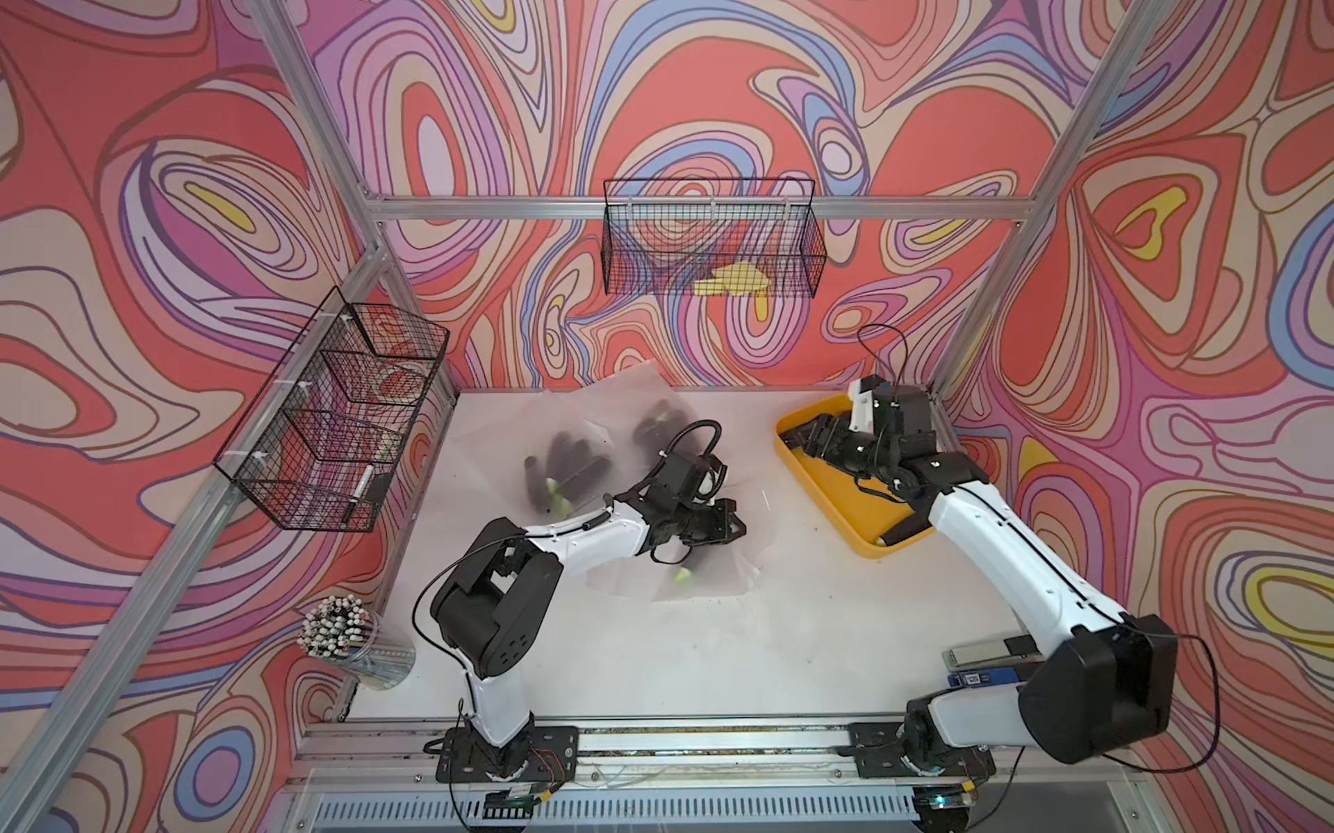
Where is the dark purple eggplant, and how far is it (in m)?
(535, 488), 1.019 m
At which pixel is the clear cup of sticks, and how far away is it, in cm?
(344, 631), 69.3 cm
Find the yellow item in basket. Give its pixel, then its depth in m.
(736, 279), 0.927 m
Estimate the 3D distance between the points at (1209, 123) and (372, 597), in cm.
144.1
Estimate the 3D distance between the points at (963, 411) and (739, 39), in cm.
88.5
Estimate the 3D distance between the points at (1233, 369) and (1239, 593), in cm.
26.3
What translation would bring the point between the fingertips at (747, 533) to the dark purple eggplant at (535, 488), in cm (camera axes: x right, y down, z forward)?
-40.4, -6.3, 14.7
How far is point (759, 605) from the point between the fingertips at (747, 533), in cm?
13.5
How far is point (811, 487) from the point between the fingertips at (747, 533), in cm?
17.9
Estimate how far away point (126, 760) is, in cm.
51.9
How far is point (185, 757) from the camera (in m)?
0.581
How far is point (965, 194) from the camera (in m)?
0.921
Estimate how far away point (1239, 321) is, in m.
0.593
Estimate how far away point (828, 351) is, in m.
1.180
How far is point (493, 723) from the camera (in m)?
0.597
